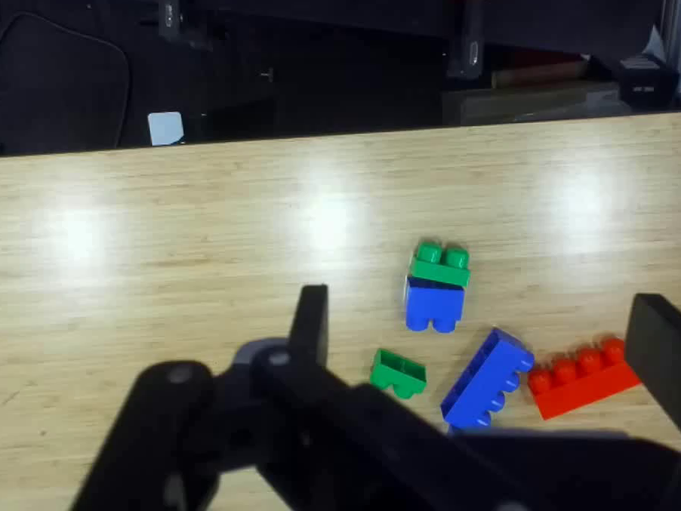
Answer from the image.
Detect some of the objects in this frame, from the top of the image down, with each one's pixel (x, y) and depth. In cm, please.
- black box: [645, 83]; 126.5 cm
- cardboard box: [574, 99]; 122.6 cm
- green toy block: [430, 263]; 61.0 cm
- blue toy block: [441, 303]; 62.9 cm
- blue toy block: [494, 370]; 65.4 cm
- red toy block: [595, 375]; 66.3 cm
- green toy block: [408, 378]; 65.4 cm

